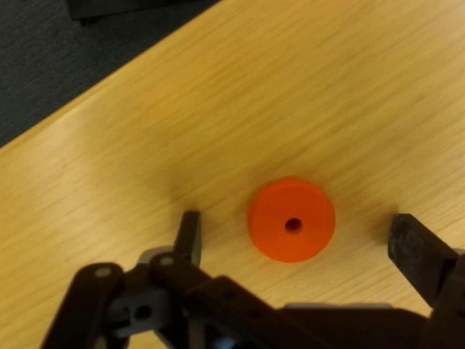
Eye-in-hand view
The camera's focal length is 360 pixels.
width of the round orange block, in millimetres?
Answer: 37
